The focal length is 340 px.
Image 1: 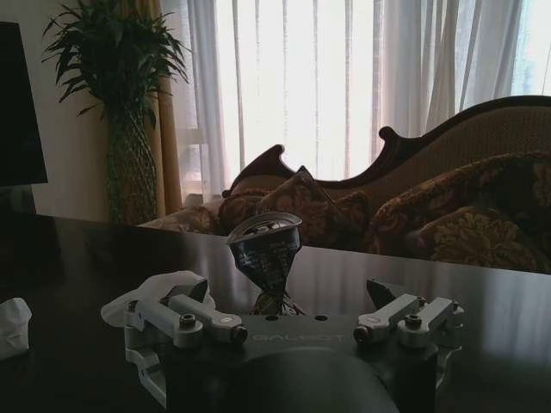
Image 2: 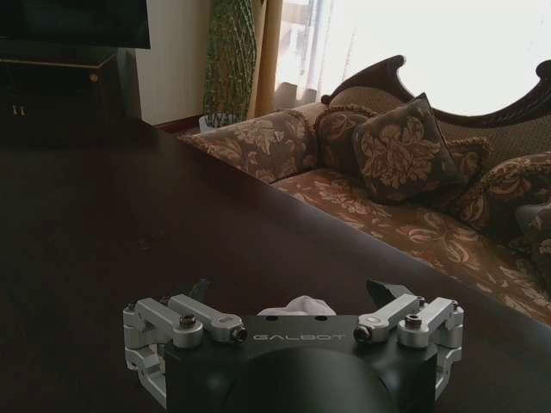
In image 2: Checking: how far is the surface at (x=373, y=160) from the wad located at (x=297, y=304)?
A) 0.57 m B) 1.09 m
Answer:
B) 1.09 m
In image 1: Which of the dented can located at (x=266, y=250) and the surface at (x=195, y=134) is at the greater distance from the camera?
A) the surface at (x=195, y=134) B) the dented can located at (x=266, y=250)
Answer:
A) the surface at (x=195, y=134)
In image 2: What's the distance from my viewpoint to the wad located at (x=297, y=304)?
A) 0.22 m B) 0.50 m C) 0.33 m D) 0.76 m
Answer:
C) 0.33 m
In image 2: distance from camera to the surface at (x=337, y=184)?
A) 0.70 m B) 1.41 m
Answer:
B) 1.41 m
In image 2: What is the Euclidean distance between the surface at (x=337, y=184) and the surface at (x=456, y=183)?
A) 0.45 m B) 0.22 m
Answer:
A) 0.45 m
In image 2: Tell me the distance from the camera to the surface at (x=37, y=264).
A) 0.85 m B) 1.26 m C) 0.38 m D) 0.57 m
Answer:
C) 0.38 m
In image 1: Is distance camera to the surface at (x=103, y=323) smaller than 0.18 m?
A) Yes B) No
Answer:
B) No
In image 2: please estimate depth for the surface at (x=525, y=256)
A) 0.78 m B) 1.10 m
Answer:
B) 1.10 m
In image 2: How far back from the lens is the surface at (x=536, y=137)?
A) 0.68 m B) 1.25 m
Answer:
B) 1.25 m
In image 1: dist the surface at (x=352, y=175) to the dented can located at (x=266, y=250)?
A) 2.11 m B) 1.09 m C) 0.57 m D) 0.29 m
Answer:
A) 2.11 m
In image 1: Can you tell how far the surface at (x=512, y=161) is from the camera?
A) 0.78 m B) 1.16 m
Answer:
B) 1.16 m
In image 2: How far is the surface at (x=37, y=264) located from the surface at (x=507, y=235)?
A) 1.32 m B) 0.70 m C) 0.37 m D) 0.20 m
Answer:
A) 1.32 m
